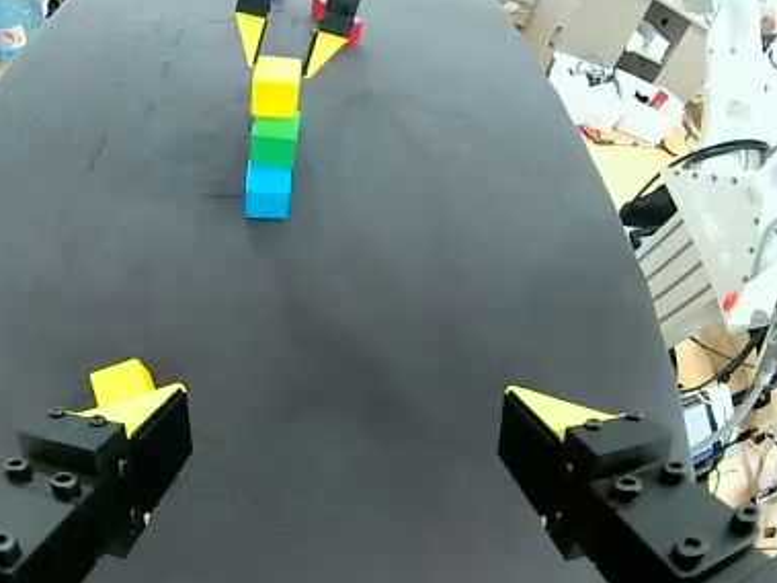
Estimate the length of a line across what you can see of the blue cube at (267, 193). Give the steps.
Real size ≈ 3.6 cm
Endpoints: (266, 217), (270, 166)
Size in the image = √((270 − 266)² + (217 − 166)²) = 51 px
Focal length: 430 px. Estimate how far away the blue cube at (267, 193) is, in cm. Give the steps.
Distance = focal length × real size ÷ size in the image = 430 × 3.6 ÷ 51 = 30.4 cm
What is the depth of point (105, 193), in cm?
29.8
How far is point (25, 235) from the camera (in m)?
0.26
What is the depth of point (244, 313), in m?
0.27
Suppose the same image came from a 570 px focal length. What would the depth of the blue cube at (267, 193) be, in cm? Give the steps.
Distance = focal length × real size ÷ size in the image = 570 × 3.6 ÷ 51 = 40.2 cm
